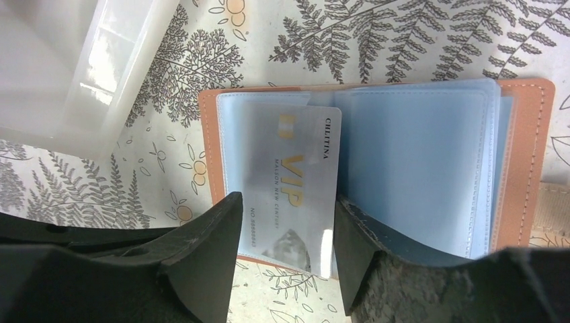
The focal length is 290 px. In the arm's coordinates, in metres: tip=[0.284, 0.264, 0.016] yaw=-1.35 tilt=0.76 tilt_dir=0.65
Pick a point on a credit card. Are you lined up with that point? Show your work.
Credit card: at (292, 175)
Going straight down, the gripper lands at: (286, 200)
Gap right in the image ~ 0.004 m
Gap up in the image ~ 0.014 m
Image right, in the arm's axes = (cos(yaw), sin(yaw)) = (cos(-1.35), sin(-1.35)) = (0.219, -0.976)
Image up, in the arm's axes = (-sin(yaw), cos(yaw)) = (0.976, 0.219)
Move = gap right * image right + gap up * image up = 0.004 * (0.219, -0.976) + 0.014 * (0.976, 0.219) = (0.015, -0.001) m
New position = tip + move = (0.284, 0.264) + (0.015, -0.001) = (0.299, 0.263) m
Distance to move = sqrt(0.015**2 + (-0.001)**2) = 0.015 m
Lined up (within 0.02 m)? 0.015 < 0.02, so yes
